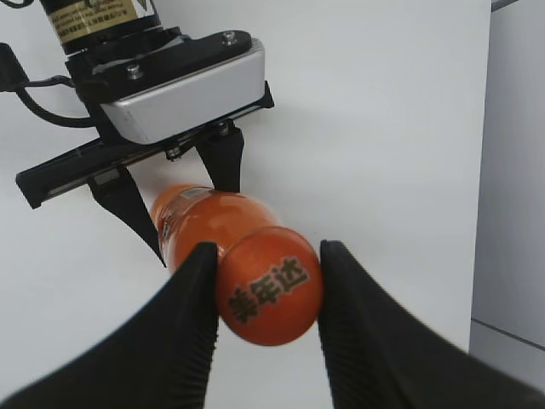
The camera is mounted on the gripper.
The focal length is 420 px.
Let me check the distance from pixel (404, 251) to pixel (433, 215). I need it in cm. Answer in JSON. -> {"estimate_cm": 5.2}
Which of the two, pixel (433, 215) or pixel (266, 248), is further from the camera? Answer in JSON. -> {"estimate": "pixel (433, 215)"}
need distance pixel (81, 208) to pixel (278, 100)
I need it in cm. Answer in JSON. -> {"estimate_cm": 19.4}
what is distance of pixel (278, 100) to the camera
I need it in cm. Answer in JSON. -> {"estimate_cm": 39.2}
